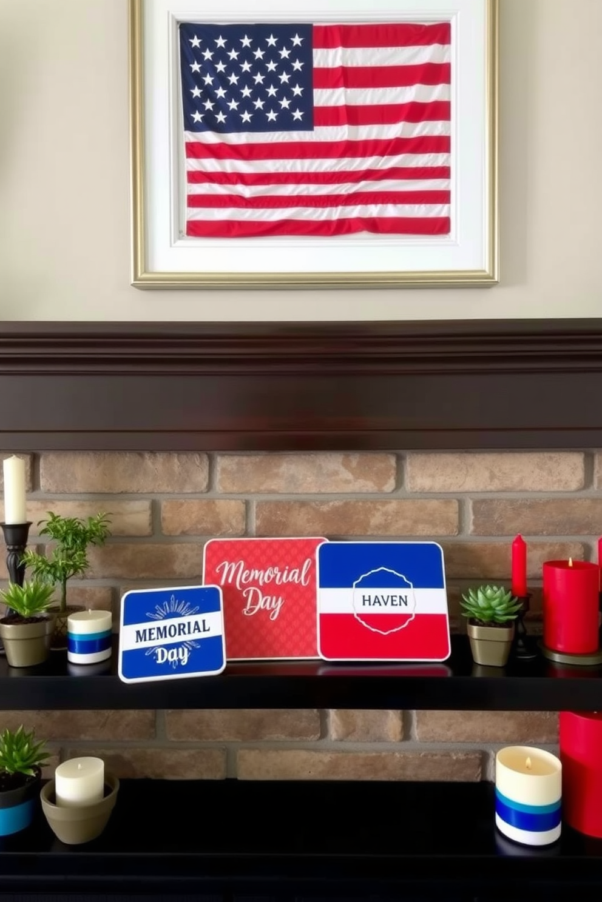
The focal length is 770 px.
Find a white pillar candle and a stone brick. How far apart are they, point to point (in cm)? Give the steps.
White pillar candle: at (528, 795), depth ~ 82.5 cm
Stone brick: at (357, 765), depth ~ 96.5 cm
Gap in the image plane ~ 17.5 cm
Depth gap = 96.5 - 82.5 = 14.0 cm
Straight-line distance = sqrt(gap in the image plane**2 + depth gap**2) = sqrt(17.5**2 + 14.0**2) = 22.4 cm
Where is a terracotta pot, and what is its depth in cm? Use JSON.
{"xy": [79, 815], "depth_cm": 83.2}
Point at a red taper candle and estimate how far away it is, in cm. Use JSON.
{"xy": [519, 567], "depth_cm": 87.4}
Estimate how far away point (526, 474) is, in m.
0.942
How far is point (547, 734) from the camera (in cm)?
96.1
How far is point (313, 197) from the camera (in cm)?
93.4
